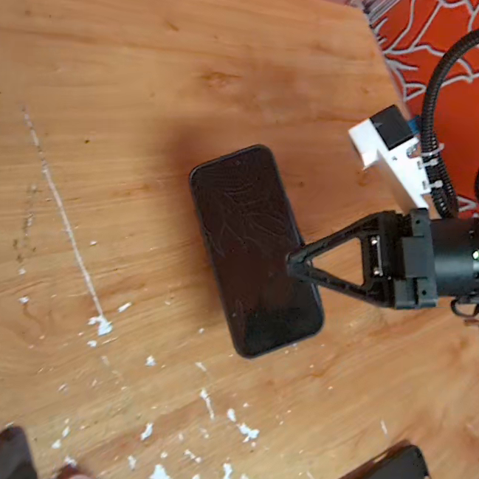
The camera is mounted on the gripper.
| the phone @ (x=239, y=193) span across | 7.9 cm |
